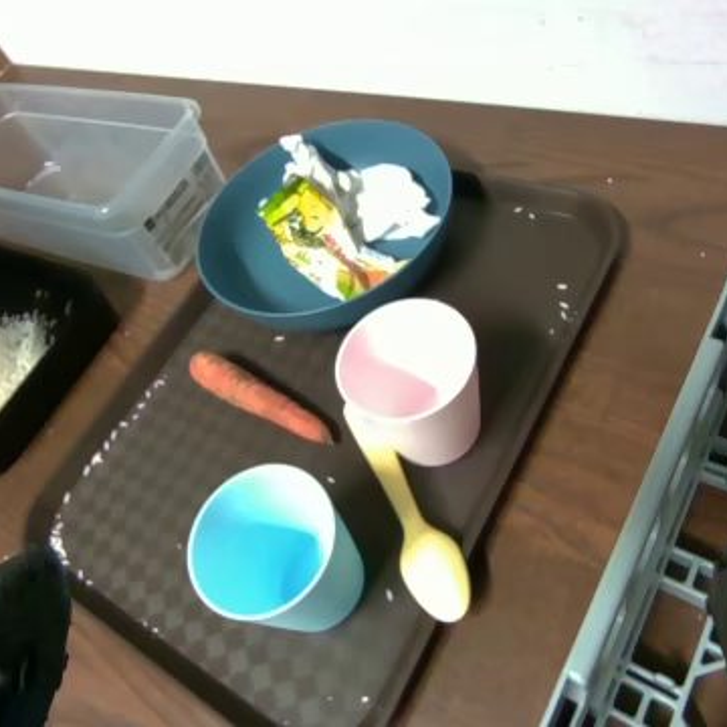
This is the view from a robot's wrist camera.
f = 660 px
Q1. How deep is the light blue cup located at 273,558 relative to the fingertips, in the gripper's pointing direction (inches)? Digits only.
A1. 8.3

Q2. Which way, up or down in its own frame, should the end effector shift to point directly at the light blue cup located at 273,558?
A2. down

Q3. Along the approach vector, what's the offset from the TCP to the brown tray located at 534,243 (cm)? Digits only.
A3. 39.8

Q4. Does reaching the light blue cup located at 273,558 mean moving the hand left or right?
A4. left

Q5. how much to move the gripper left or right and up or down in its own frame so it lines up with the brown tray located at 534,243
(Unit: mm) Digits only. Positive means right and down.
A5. 111, 49

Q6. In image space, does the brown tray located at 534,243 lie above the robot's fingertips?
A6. yes

